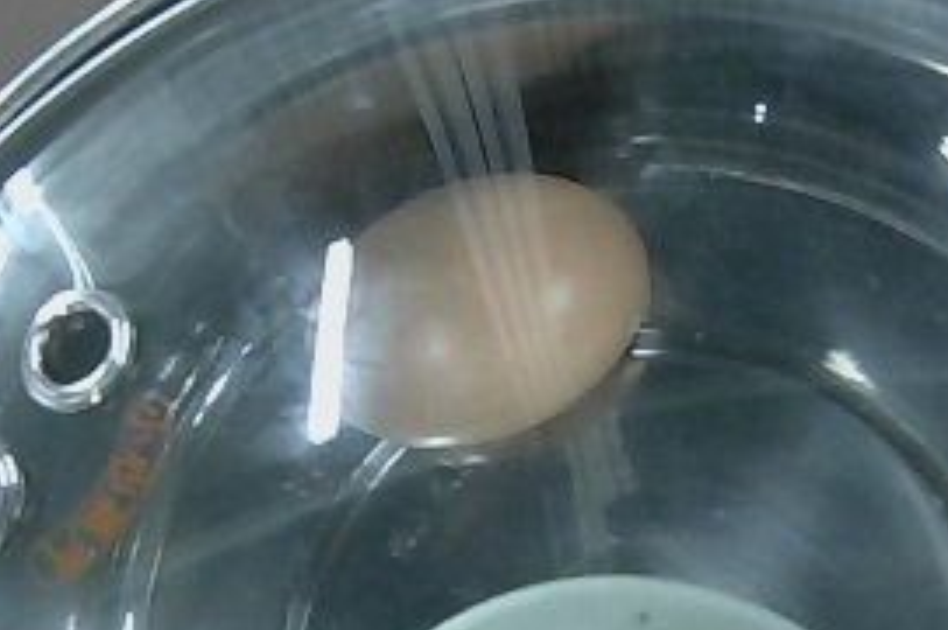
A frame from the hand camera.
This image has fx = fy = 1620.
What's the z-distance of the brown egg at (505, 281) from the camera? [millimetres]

About 265 millimetres.

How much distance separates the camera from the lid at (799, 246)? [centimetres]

I'd estimate 26.3 centimetres.

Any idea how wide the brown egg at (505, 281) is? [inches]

Around 1.9 inches across.

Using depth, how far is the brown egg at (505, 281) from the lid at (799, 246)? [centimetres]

Around 4.8 centimetres.

